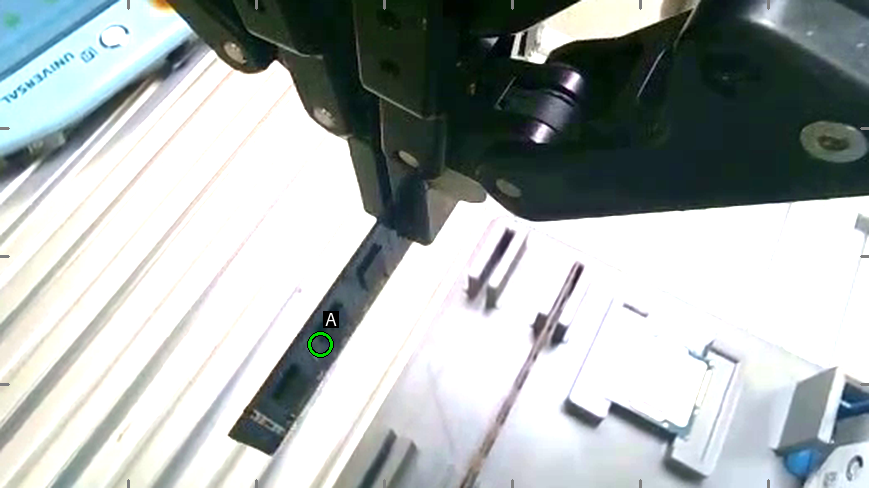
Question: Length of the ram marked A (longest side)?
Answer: ~2.2 inches.

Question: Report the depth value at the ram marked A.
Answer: ~5.7 inches.

